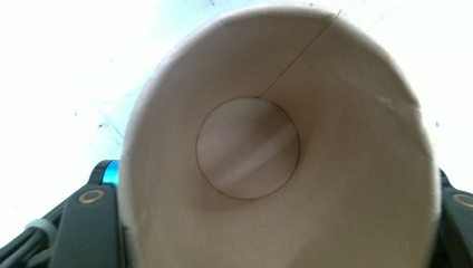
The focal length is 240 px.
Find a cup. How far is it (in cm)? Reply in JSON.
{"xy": [279, 162], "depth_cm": 11.9}
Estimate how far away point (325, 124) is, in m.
0.088
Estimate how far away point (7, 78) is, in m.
0.115
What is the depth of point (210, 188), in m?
0.108
